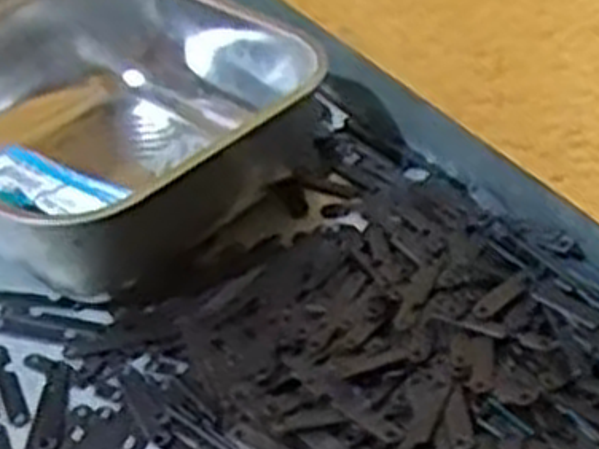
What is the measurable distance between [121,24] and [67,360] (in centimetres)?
21.3

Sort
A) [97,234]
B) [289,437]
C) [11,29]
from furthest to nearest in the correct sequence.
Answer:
[11,29] → [97,234] → [289,437]

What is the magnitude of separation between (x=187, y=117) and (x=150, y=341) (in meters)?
0.194

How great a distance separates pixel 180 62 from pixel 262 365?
0.242 metres

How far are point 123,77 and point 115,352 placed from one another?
194 millimetres

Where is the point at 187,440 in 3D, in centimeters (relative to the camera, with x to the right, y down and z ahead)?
(-4.3, 8.2, 46.9)

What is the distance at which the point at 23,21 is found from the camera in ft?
2.130

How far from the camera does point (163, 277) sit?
0.548 metres

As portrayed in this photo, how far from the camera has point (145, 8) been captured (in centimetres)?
66.2

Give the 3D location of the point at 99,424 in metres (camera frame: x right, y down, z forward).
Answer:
(-0.079, 0.079, 0.491)

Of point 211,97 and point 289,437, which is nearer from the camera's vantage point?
point 289,437

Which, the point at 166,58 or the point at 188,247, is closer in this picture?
the point at 188,247

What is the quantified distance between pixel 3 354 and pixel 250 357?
0.111 metres

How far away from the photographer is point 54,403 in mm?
503

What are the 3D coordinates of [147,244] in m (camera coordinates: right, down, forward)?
(-0.064, 0.009, 0.528)

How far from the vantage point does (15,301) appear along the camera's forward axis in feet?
1.803

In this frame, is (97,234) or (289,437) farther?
(97,234)

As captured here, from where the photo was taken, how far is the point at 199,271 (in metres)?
0.562

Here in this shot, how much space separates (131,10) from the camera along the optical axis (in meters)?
0.661

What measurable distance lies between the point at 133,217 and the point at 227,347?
6.5 centimetres

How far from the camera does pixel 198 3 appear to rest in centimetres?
66.6

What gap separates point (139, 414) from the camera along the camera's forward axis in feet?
1.600

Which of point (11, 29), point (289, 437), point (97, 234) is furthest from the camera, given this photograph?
point (11, 29)
